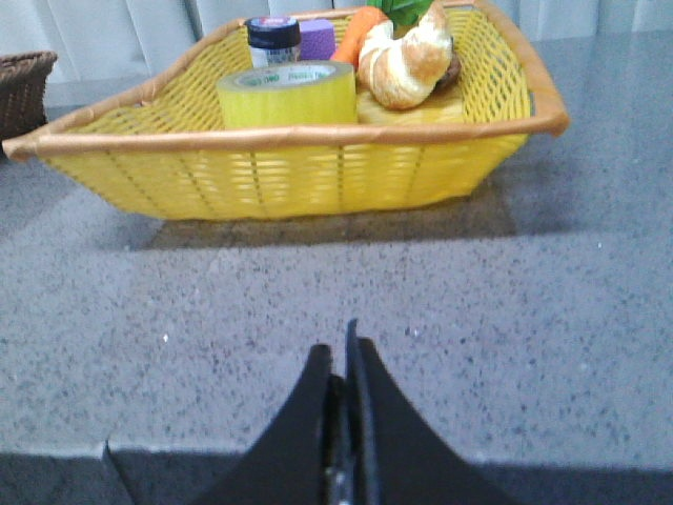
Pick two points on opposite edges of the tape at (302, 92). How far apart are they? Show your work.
Real size ≈ 10.4 cm
Edge pixels: (219, 97), (354, 90)
Size in pixels = sqrt((354 - 219)^2 + (97 - 90)^2) = 135 px
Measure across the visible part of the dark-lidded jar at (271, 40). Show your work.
Real size ≈ 4.7 cm
Edge pixels: (248, 44), (300, 36)
Size in pixels = sqrt((300 - 248)^2 + (44 - 36)^2) = 53 px
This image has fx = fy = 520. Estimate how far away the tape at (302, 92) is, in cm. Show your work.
Depth = focal length * real size / size in pixels = 520 * 10.4 / 135 = 40.1 cm
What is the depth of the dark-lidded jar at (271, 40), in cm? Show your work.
Depth = focal length * real size / size in pixels = 520 * 4.7 / 53 = 46.1 cm
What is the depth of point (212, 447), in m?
0.189
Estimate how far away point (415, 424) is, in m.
0.080
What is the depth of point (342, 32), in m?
0.572
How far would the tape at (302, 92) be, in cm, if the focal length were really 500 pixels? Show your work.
Depth = focal length * real size / size in pixels = 500 * 10.4 / 135 = 38.5 cm
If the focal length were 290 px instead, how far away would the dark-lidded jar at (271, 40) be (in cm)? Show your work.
Depth = focal length * real size / size in pixels = 290 * 4.7 / 53 = 25.7 cm
